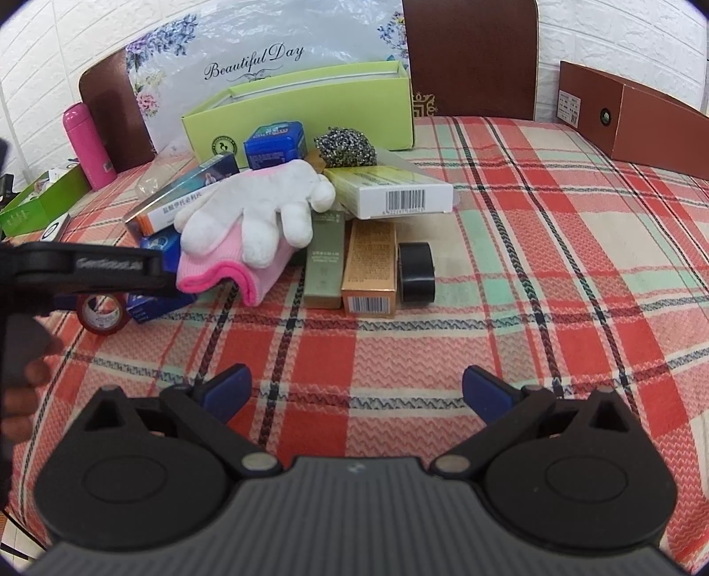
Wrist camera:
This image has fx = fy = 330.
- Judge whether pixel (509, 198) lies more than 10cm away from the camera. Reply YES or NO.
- YES
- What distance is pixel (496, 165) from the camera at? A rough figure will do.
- I'd estimate 32cm.
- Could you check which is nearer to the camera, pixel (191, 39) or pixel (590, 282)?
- Pretty sure it's pixel (590, 282).
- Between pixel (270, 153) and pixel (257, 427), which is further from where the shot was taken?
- Pixel (270, 153) is farther.
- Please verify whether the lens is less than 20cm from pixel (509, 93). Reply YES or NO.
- NO
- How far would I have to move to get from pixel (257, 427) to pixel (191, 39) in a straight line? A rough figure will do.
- I get 56cm.
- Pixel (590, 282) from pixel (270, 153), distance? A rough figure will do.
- That's roughly 31cm.
